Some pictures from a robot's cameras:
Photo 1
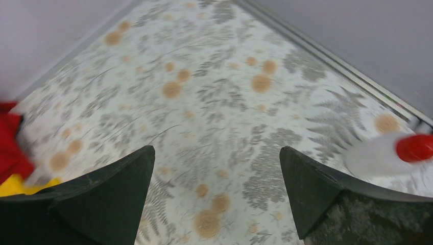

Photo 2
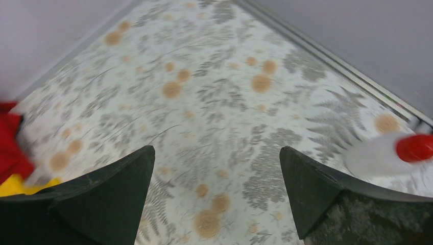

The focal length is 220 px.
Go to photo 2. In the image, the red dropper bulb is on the right.
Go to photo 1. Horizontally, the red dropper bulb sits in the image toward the right.
